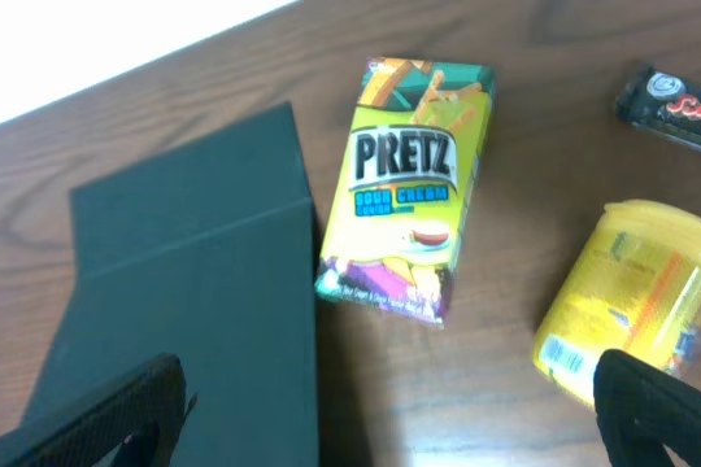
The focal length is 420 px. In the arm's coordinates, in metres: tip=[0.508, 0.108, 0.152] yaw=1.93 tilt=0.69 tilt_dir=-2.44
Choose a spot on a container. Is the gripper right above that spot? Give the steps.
Container: pixel (653, 270)
Spot straight below the gripper: (455, 347)
Gap right in the image ≈ 0.089 m
Gap up in the image ≈ 0.037 m
Image right, in the arm's axes = (cos(yaw), sin(yaw)) = (cos(1.93), sin(1.93)) = (-0.352, 0.936)
Image up, in the arm's axes = (-sin(yaw), cos(yaw)) = (-0.936, -0.352)
Move = gap right × image right + gap up × image up = 0.089 × (-0.352, 0.936) + 0.037 × (-0.936, -0.352) = (-0.066, 0.070) m
Goal = tip + move = (0.508, 0.108) + (-0.066, 0.070) = (0.442, 0.178) m
Length of the move = √((-0.066)² + 0.070²) = 0.096 m
Lined up (within 0.02 m)? 0.096 ≥ 0.02, so no
